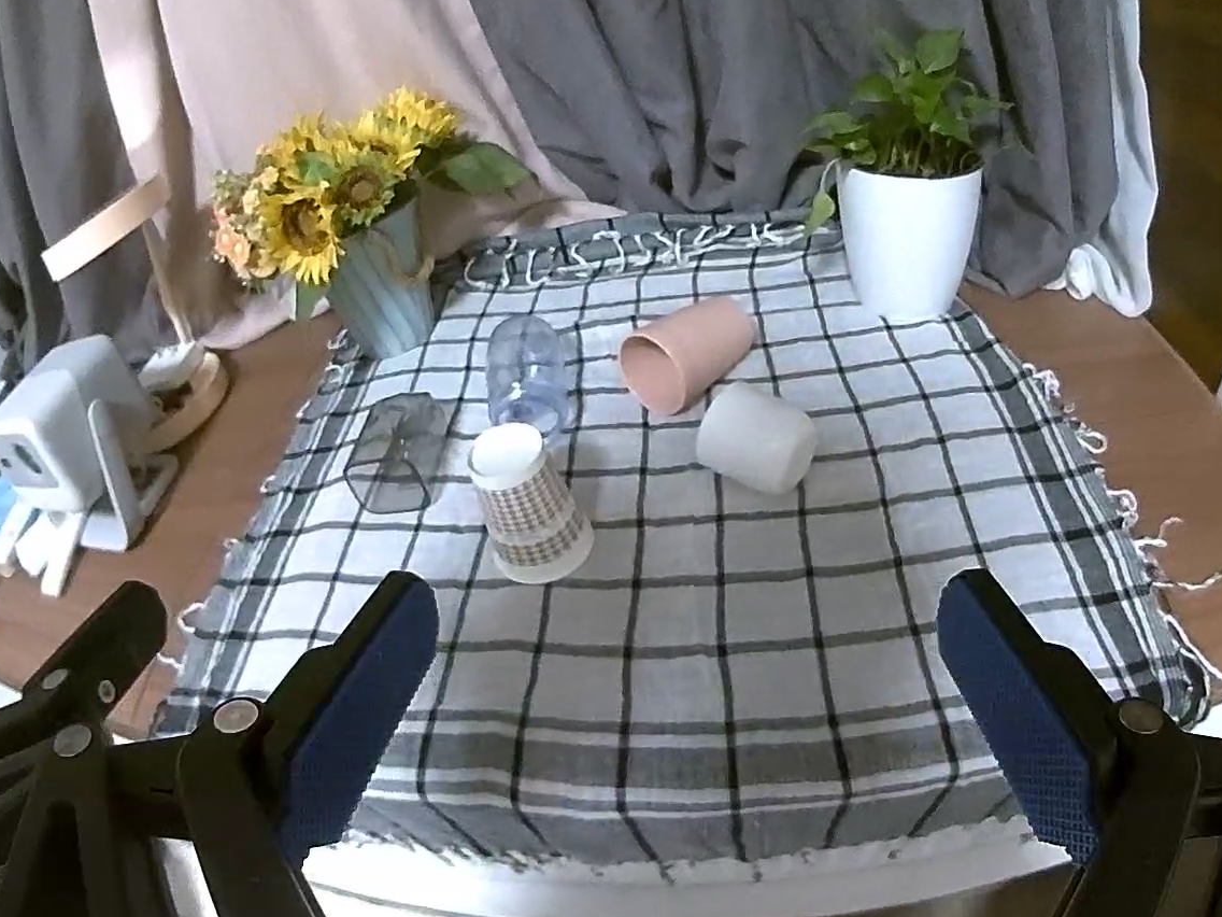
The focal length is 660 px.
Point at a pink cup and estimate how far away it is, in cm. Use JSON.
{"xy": [685, 355], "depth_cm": 51.6}
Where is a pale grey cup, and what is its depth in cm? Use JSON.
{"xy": [755, 452], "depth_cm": 43.7}
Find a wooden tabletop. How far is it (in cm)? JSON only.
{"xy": [1194, 407], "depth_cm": 47.0}
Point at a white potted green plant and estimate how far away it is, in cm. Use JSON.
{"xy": [909, 213], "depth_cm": 53.3}
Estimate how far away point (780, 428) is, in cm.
43.6
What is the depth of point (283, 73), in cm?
58.2
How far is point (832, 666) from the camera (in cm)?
35.1
